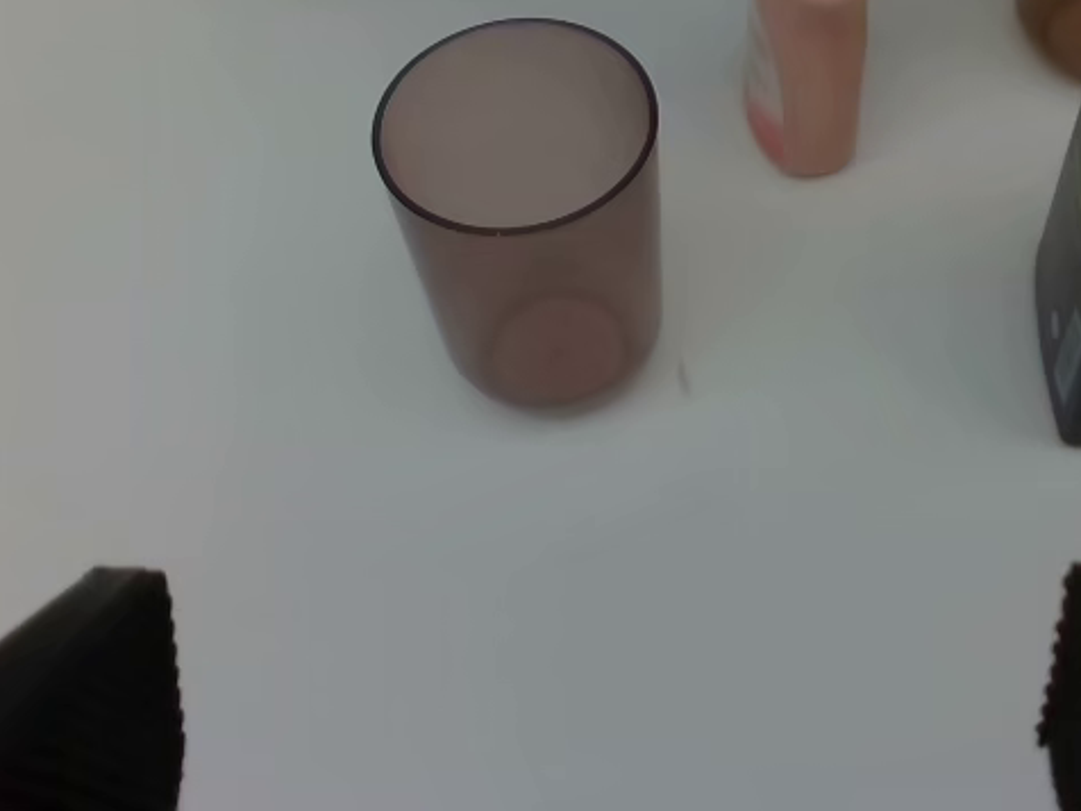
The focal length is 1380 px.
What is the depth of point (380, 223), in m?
0.454
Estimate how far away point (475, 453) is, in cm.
40.5
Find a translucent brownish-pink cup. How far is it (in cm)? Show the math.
Location: (516, 128)
Endpoints: (397, 216), (656, 212)
Span in pixels = √((656 − 397)² + (216 − 212)²) = 259 px
Real span ≈ 6.6 cm
Distance from the camera = focal length × real span ÷ span in pixels = 1380 × 6.6 ÷ 259 = 35.2 cm
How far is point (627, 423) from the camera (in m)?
0.408
